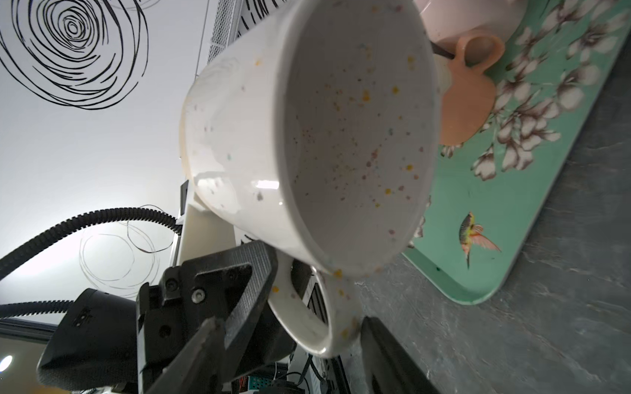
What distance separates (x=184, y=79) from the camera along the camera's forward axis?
513 mm

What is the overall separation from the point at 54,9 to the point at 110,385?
0.661m

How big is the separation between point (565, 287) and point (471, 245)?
8.3 centimetres

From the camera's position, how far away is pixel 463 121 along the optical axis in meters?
0.305

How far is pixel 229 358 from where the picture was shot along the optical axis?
0.413 feet

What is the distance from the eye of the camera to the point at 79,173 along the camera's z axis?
0.526 meters

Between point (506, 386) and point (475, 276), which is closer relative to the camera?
point (506, 386)

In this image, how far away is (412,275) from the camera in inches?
14.58

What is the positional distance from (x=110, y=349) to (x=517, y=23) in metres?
0.484

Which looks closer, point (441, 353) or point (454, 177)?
point (441, 353)

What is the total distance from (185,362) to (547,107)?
33.0 cm

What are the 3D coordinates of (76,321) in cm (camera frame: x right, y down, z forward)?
(-17.1, 8.3, 16.6)

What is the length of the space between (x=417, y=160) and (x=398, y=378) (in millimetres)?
75

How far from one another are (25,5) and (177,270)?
0.686 metres

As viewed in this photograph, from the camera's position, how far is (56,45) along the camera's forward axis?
45.4 centimetres

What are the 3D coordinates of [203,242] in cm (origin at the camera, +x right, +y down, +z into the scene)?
(-8.8, 3.3, 19.0)

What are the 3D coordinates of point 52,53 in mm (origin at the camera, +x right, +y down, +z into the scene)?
(-544, -279, 457)

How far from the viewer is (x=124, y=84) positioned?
495 millimetres

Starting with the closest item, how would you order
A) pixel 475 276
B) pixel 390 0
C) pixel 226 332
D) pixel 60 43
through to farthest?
1. pixel 390 0
2. pixel 226 332
3. pixel 475 276
4. pixel 60 43

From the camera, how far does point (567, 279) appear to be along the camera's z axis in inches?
8.35

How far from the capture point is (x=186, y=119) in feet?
0.311

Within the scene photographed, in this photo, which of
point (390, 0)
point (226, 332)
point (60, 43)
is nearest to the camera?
point (390, 0)

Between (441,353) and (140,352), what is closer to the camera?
(140,352)
